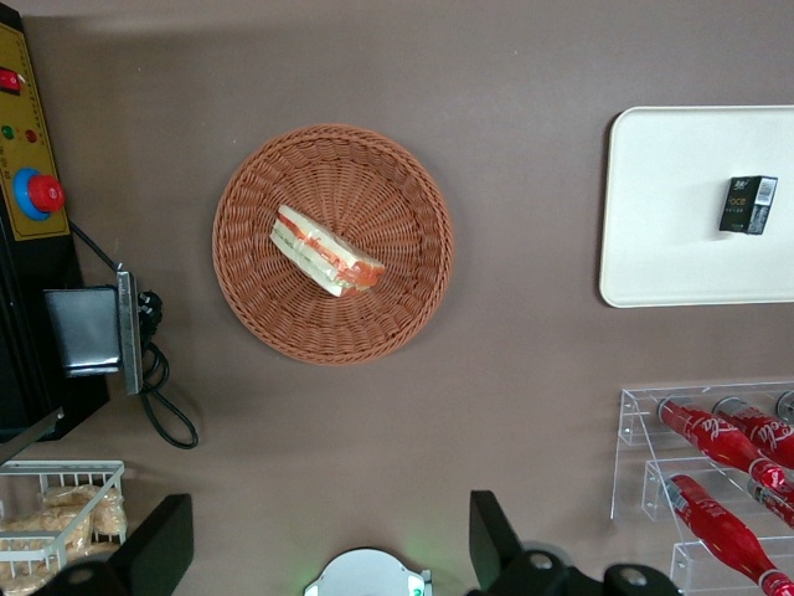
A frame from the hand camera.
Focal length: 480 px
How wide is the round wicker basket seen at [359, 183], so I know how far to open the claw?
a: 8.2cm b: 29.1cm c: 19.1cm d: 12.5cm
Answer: b: 29.1cm
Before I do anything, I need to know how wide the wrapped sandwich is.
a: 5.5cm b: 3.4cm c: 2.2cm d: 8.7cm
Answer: a: 5.5cm
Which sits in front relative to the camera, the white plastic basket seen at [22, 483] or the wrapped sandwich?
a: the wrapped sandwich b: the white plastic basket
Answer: a: the wrapped sandwich
